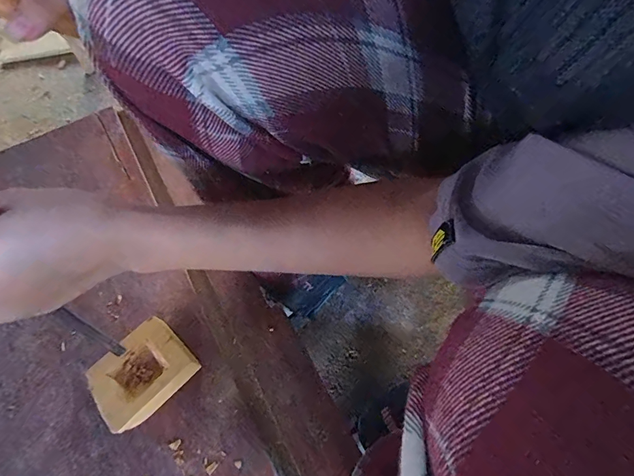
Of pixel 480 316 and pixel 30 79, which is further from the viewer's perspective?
pixel 30 79

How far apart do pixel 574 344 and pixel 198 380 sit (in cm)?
34.0

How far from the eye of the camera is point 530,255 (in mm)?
183

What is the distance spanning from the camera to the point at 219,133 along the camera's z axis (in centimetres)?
23.4

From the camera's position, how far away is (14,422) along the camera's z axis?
1.218ft

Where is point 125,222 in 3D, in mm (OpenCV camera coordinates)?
(-120, -10, 245)

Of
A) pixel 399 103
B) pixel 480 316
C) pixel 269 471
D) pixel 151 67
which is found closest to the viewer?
pixel 480 316

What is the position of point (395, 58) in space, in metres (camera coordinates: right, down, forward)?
(0.048, -0.109, 0.238)

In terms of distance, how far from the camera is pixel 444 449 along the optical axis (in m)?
0.126

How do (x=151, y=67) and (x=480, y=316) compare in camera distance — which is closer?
(x=480, y=316)

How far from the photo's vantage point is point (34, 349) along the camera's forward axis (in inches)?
15.82

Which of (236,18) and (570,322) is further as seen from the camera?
(236,18)

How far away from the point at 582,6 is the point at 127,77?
0.699 feet

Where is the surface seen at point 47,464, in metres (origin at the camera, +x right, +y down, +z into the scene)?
(-0.242, 0.203, 0.352)

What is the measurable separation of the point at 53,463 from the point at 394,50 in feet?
1.439

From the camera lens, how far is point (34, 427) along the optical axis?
36.8cm

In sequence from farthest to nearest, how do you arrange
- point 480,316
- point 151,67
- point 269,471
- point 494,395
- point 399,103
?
point 269,471 > point 399,103 > point 151,67 > point 480,316 > point 494,395

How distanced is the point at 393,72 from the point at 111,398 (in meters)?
0.355

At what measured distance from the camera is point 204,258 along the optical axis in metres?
0.262

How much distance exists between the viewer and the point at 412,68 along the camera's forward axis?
0.249m

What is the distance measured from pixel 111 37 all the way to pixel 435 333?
1.711 ft

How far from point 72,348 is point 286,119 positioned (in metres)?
0.340

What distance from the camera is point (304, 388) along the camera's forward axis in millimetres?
376
